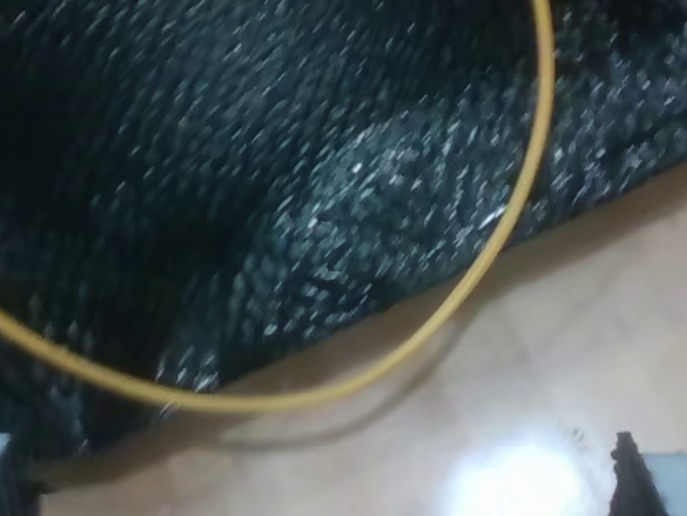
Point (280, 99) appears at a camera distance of 18 inches.
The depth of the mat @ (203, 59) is 18 inches.
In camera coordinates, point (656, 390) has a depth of 16 inches.
